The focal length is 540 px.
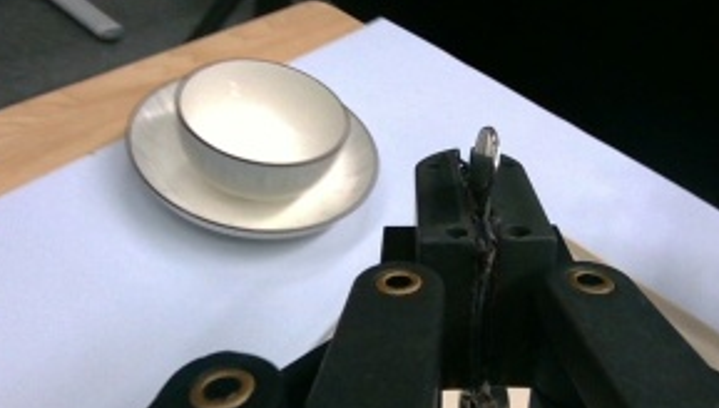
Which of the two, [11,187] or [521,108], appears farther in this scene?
[521,108]

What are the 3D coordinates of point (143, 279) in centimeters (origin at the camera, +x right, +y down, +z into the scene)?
(-13.1, 4.6, 34.6)

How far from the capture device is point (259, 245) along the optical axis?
0.385 m

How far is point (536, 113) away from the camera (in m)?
0.597

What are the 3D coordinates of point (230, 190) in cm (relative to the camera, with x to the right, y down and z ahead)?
(-8.3, -0.9, 36.1)

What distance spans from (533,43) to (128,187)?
37.79 inches

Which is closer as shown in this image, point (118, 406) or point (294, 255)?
point (118, 406)

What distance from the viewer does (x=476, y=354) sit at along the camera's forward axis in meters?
0.085

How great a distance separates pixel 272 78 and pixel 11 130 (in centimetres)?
20.3

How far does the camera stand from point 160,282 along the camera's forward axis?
1.142ft

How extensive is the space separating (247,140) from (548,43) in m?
0.889

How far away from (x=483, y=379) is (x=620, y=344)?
3.2cm

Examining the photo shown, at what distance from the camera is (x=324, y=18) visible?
0.676m

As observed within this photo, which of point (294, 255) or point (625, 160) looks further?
point (625, 160)

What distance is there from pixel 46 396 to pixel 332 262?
178 millimetres

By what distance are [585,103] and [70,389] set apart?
103.5 centimetres

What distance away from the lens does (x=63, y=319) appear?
318 mm

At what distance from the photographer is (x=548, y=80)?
1.119m

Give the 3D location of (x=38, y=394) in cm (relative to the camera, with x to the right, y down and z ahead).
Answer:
(-15.9, 9.4, 28.9)

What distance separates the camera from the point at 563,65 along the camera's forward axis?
108.1 cm

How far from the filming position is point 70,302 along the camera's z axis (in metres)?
0.326

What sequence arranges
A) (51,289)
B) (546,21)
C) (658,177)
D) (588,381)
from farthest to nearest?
(546,21) → (658,177) → (51,289) → (588,381)

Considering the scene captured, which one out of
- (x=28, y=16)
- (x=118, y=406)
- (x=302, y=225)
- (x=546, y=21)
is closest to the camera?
(x=118, y=406)
